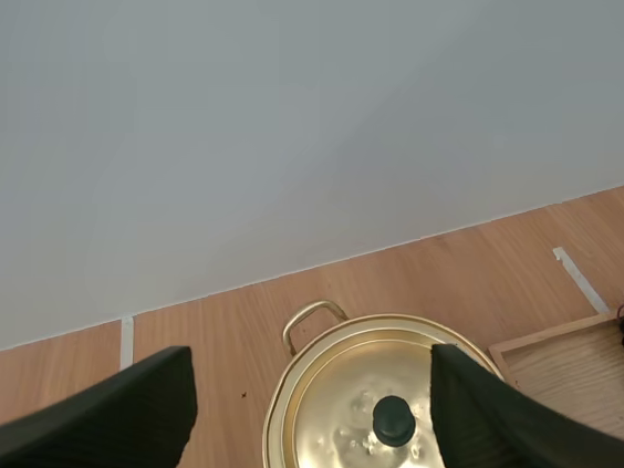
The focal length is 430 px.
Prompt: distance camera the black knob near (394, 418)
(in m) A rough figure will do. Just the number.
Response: 0.26

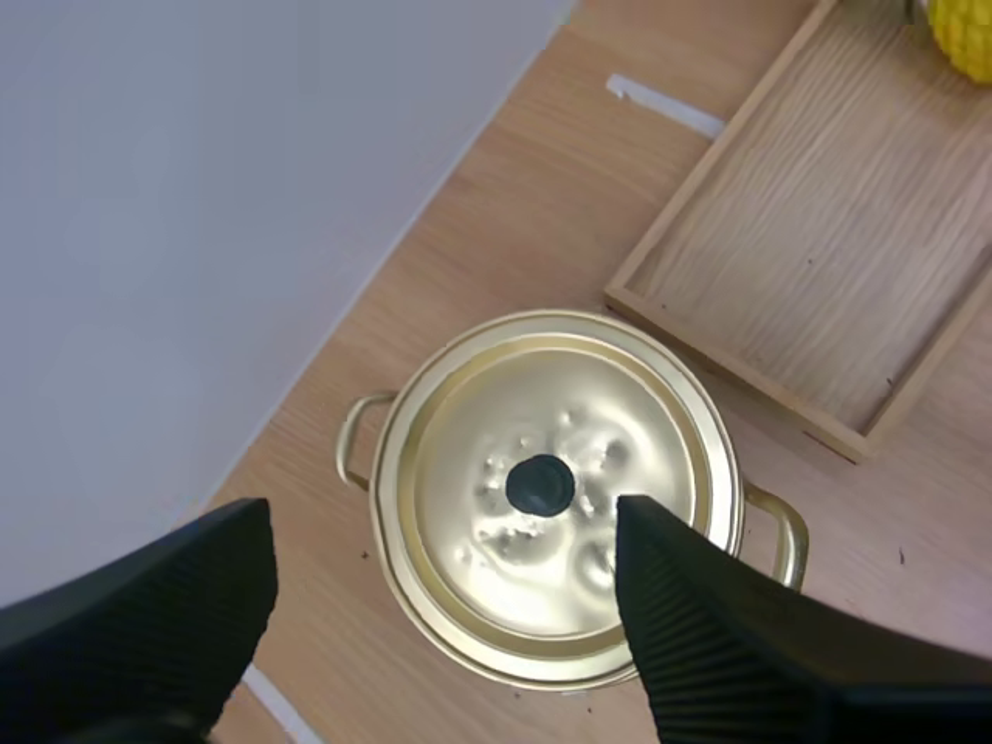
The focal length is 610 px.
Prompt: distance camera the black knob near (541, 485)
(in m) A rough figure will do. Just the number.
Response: 0.25

